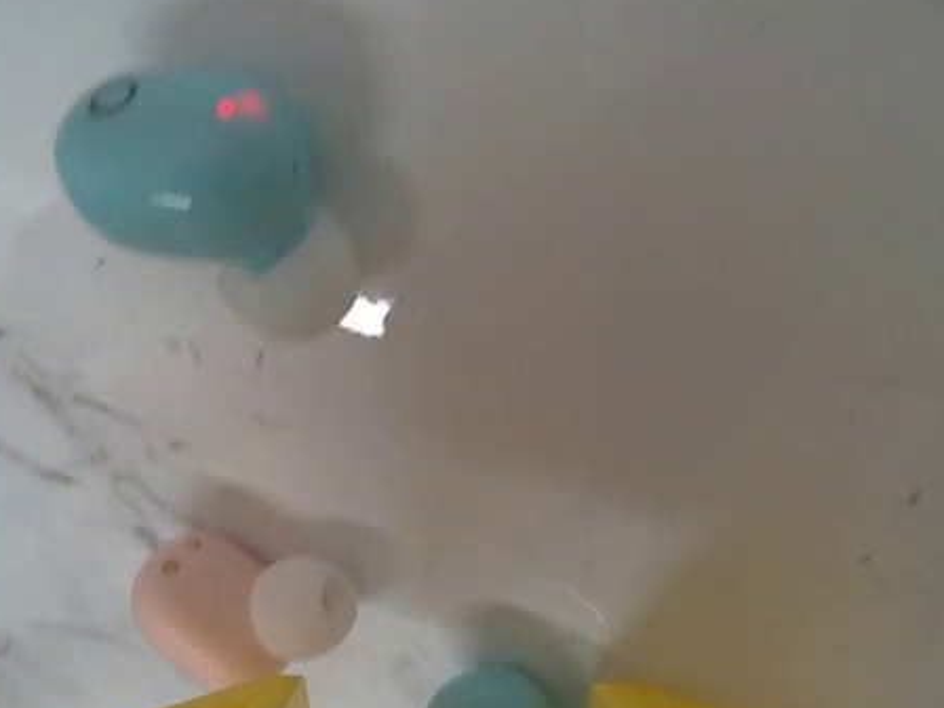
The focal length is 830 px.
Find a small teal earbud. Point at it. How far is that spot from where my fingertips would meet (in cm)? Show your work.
Where the fingertips would meet: at (456, 704), depth: about 9.4 cm
Small teal earbud: at (184, 161), depth: about 6.2 cm
Forward = object depth - fingertip depth = 6.2 - 9.4 = -3.2 cm
Right of the fingertips: about -2.1 cm
Down from the fingertips: about -5.3 cm
Total distance = sqrt(forward^2 + right^2 + down^2) = sqrt((-3.2)^2 + (-2.1)^2 + (-5.3)^2) = 6.5 cm
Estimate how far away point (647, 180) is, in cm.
6.3
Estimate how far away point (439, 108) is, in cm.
6.6
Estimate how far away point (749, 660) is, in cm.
8.4
